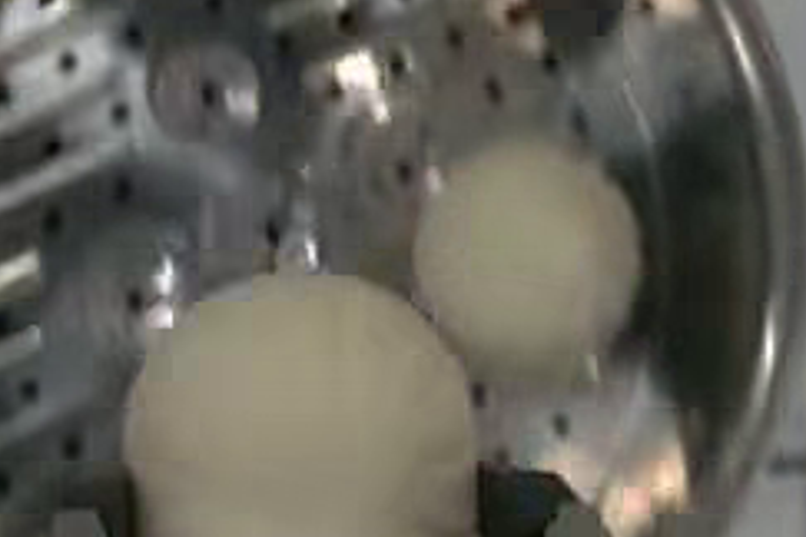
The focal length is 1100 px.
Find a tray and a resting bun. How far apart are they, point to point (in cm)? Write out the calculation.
Tray: at (87, 140), depth ≈ 36.2 cm
Resting bun: at (529, 263), depth ≈ 32.9 cm
Offset across the image ≈ 14.3 cm
Depth offset = 36.2 - 32.9 = 3.3 cm
Distance = √(offset across the image² + depth offset²) = √(14.3² + 3.3²) = 14.7 cm
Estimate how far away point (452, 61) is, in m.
0.381
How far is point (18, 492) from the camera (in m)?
0.344
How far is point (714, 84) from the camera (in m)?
0.331
